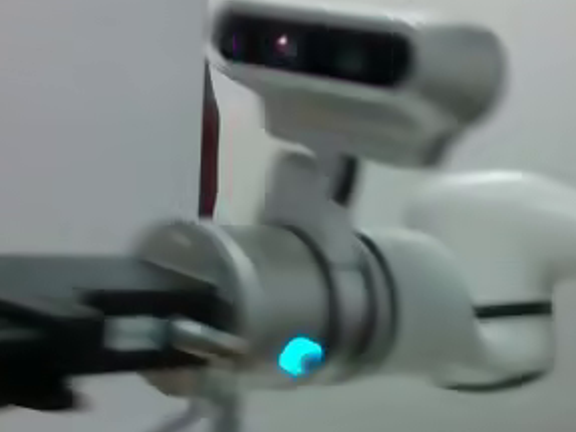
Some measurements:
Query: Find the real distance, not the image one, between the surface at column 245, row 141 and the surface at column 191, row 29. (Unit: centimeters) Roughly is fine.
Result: Around 169 cm.
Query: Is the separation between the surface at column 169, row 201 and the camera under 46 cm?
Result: No.
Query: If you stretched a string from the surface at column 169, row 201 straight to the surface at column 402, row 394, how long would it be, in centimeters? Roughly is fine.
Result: Around 186 cm.
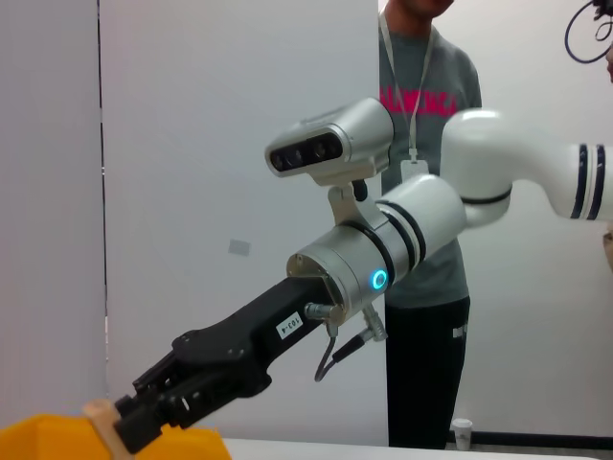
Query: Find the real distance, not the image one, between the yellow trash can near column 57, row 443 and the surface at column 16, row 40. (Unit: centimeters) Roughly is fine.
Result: Around 43 cm.
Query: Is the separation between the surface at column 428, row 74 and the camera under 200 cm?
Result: Yes.
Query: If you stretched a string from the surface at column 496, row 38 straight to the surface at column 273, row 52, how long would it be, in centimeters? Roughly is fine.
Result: Around 183 cm.
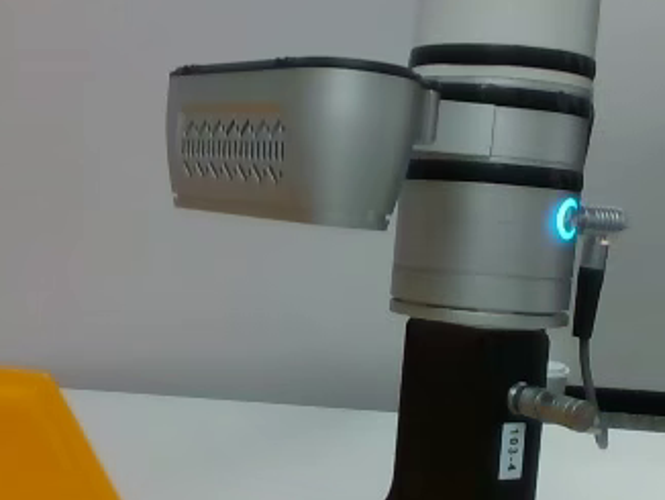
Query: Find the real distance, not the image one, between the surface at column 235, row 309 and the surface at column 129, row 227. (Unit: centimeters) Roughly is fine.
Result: Around 8 cm.
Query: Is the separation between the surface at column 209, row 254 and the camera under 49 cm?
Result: No.
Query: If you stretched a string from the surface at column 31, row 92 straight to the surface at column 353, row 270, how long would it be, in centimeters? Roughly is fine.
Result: Around 23 cm.
